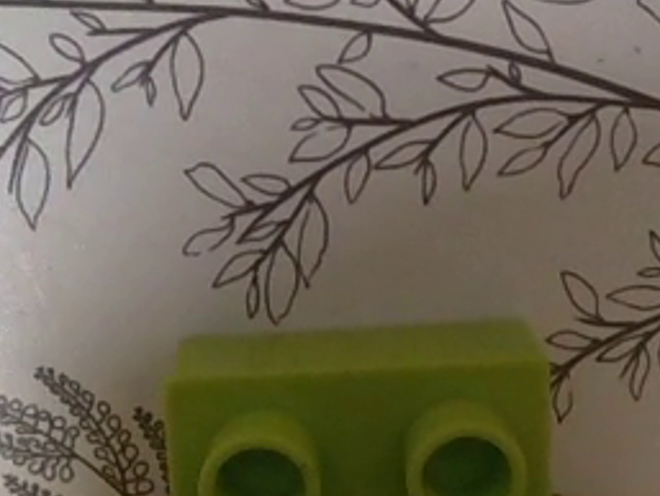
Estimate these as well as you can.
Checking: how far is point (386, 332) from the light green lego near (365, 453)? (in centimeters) Approx. 1.2 cm
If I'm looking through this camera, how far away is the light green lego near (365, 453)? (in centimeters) Approx. 8.1 cm
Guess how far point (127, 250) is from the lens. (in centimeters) Approx. 8.9 cm
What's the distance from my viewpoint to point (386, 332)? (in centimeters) Approx. 8.9 cm
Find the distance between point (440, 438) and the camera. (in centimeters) Approx. 7.8 cm
